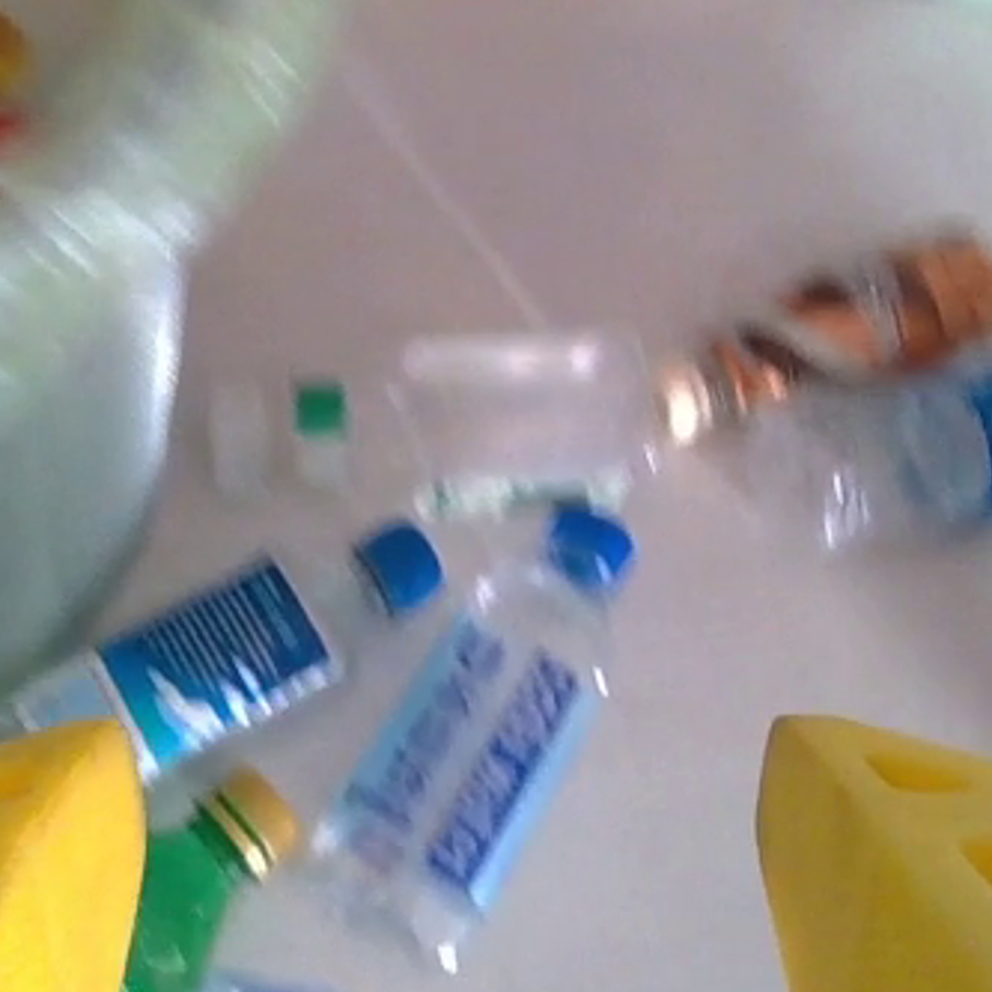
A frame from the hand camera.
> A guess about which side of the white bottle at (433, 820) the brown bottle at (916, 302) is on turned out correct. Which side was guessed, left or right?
right
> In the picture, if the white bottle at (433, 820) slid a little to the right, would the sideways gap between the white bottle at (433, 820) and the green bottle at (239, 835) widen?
yes
